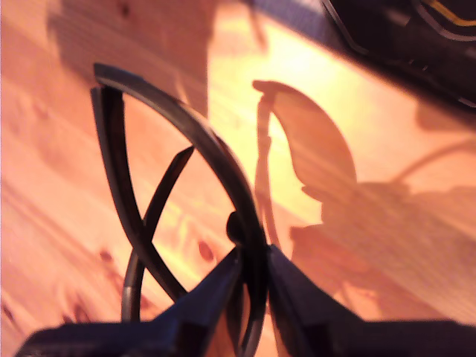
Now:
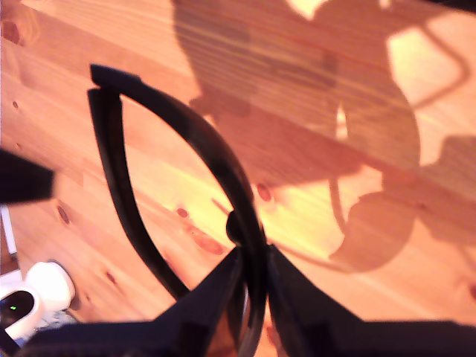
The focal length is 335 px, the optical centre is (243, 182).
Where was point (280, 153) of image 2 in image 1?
[228, 214]
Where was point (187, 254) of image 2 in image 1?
[105, 303]
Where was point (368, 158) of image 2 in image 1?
[320, 238]
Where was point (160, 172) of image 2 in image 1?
[85, 208]
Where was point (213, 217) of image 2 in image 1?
hidden
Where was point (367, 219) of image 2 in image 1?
hidden
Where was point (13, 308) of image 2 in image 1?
out of view
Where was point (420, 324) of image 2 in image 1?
on the gripper
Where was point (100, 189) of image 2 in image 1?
[8, 212]
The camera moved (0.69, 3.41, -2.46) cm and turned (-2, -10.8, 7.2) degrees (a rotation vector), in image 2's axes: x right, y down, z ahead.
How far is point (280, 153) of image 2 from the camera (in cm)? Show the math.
Same point in image 1: (228, 214)
Lens distortion: small
With the camera's turn undone = (228, 214) rotated by (2, 10.8, -7.2) degrees = (295, 200)
Shift in y = 200 - 153 = 47 px
Pixels from centre = 200 - 182 = 18 px
Depth = (focal length * move down - pixels from centre * move ahead) / shift = (335 * 3.41 - 18 * (-2.46)) / 47 = (1142.35 - (-44.28)) / 47 = 1186.63 / 47 = 25.2 cm
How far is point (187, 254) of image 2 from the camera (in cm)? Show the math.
Same point in image 1: (105, 303)
Lens distortion: small
With the camera's turn undone = (105, 303) rotated by (2, 10.8, -7.2) degrees = (189, 295)
Shift in y = 295 - 254 = 41 px
Pixels from centre = 295 - 182 = 113 px
Depth = (focal length * move down - pixels from centre * move ahead) / shift = (335 * 3.41 - 113 * (-2.46)) / 41 = (1142.35 - (-277.98)) / 41 = 1420.33 / 41 = 34.6 cm
